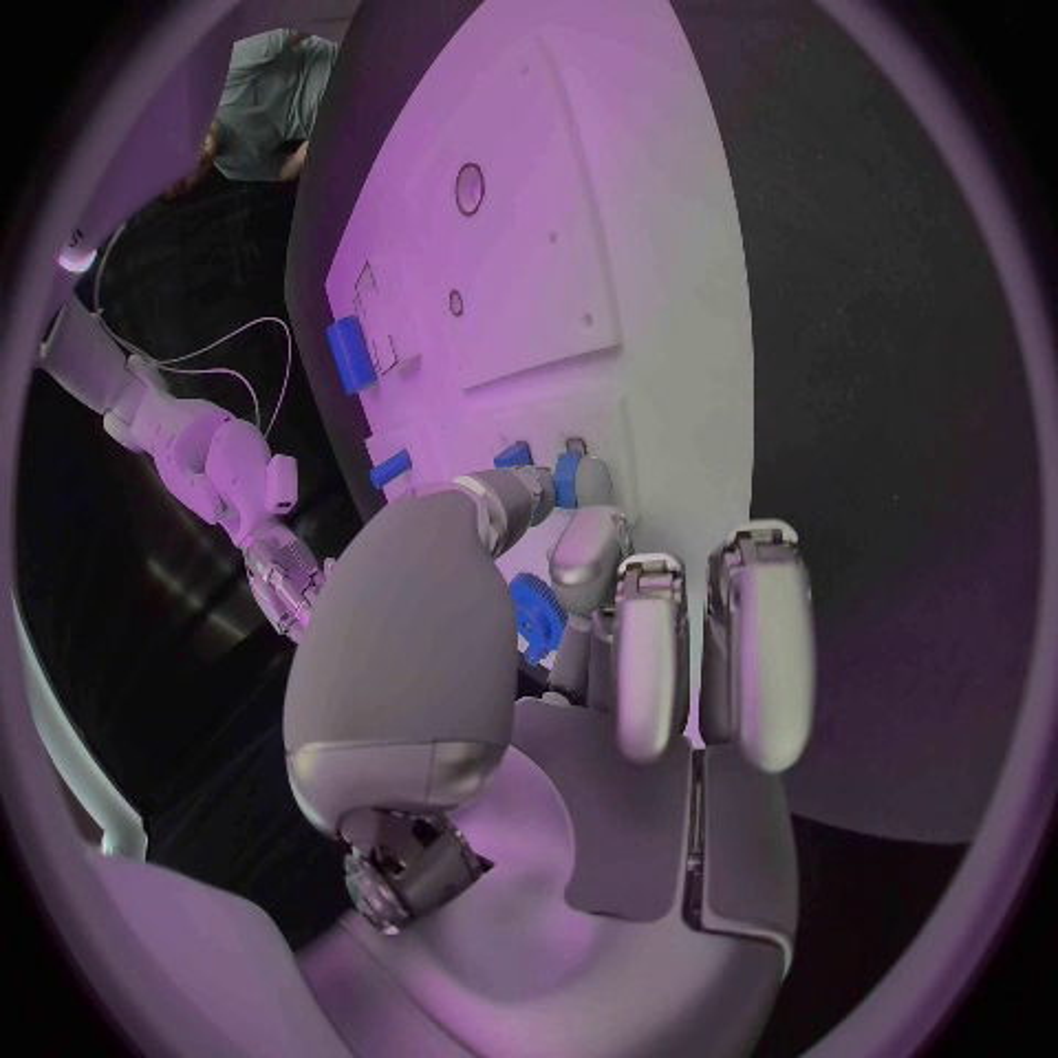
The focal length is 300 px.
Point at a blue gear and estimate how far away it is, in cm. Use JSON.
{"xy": [530, 616], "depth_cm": 23.0}
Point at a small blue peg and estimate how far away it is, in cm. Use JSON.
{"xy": [569, 472], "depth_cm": 12.9}
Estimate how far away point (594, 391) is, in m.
0.13
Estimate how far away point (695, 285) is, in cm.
8.3
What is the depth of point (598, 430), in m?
0.13
